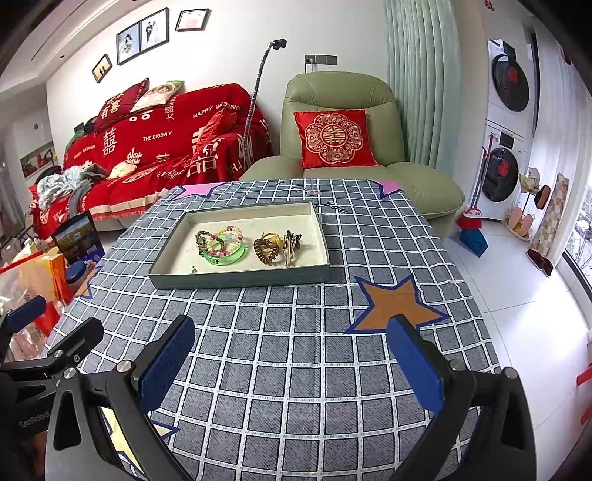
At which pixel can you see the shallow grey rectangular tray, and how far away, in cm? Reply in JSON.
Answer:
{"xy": [241, 278], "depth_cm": 32.0}

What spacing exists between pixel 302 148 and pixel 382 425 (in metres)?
1.22

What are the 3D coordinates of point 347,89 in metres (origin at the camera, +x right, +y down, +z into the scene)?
(0.355, -0.998, 1.097)

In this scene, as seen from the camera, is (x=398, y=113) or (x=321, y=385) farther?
(x=398, y=113)

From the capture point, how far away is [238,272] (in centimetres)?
31.3

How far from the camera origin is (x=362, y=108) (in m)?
1.13

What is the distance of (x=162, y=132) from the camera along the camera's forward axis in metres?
1.43

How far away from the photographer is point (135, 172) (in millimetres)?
1433

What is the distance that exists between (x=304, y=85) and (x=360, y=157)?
0.61 meters

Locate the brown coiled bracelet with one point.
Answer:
(267, 252)

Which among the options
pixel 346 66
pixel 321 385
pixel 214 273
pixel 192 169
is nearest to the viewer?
pixel 321 385

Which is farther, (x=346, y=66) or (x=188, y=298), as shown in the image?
(x=346, y=66)

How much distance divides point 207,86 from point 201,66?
8.63 inches

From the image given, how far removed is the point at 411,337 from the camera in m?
0.08

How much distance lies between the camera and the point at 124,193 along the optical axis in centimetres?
114.2

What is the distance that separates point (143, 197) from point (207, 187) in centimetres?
75.5

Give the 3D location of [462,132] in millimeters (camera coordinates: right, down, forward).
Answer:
(903, -631, 804)

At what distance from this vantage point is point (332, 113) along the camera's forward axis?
1.08 m

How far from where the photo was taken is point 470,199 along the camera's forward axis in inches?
43.75
